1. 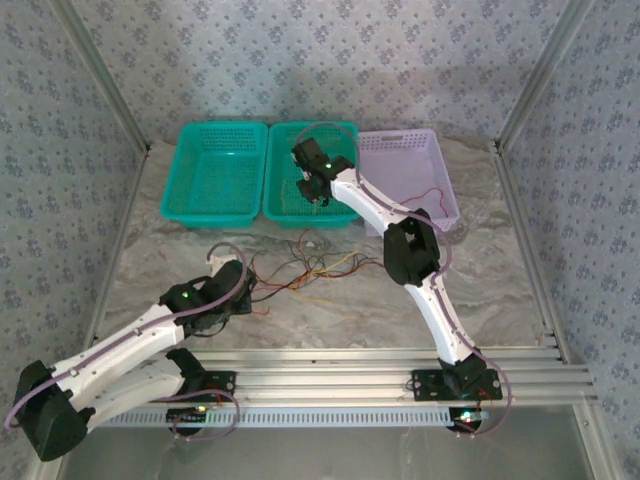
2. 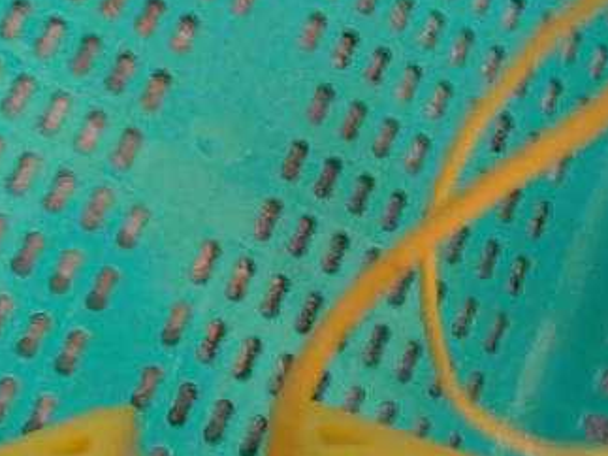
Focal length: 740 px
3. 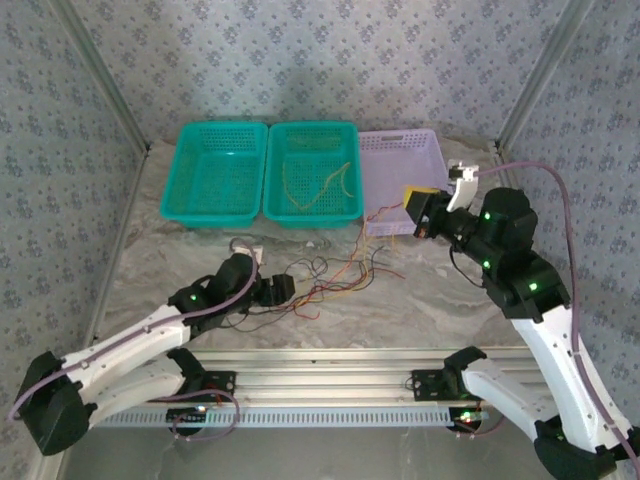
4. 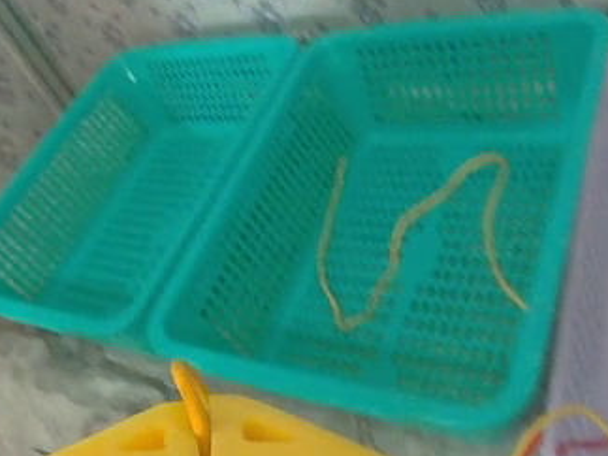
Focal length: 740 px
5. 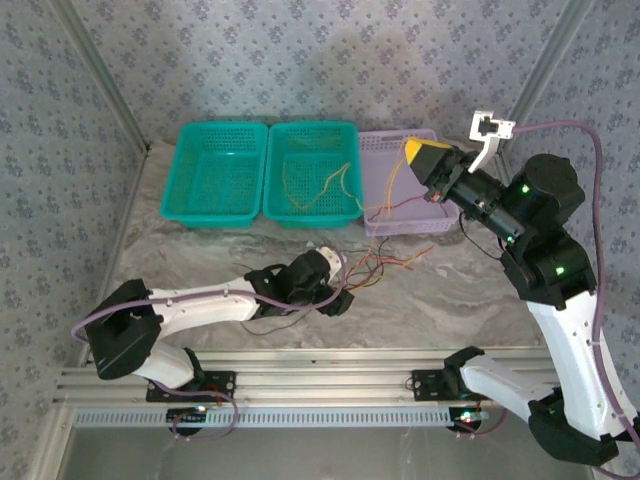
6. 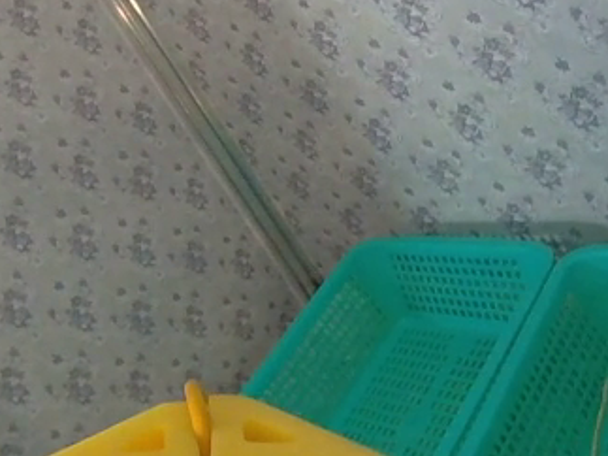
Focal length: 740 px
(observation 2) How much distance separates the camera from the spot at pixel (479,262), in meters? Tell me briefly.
Close to 0.185m.

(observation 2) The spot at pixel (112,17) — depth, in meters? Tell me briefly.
Estimated at 0.160m.

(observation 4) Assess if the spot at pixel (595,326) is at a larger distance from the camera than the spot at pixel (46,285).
No

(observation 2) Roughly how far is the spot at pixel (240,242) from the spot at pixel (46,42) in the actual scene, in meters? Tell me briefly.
That's roughly 0.063m.

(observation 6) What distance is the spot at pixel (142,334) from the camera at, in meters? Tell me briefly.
It's roughly 0.947m from the lens.

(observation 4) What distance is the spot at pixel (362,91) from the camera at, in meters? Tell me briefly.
The depth is 0.700m.

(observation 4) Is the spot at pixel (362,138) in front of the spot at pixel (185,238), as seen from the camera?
No

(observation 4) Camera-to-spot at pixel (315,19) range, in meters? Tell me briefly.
0.745m or so.

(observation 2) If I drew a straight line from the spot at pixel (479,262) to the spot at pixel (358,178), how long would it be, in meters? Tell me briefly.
Roughly 0.035m in a straight line.

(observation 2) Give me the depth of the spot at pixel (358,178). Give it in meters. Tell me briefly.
Approximately 0.179m.

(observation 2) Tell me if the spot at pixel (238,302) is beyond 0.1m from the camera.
Yes

